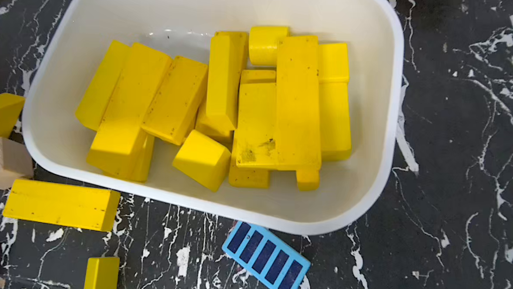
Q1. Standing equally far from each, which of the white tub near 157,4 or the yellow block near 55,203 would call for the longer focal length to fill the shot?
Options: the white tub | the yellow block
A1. the yellow block

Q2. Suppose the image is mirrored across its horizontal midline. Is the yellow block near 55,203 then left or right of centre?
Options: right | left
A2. left

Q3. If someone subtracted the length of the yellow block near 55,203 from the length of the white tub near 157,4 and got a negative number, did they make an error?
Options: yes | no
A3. yes

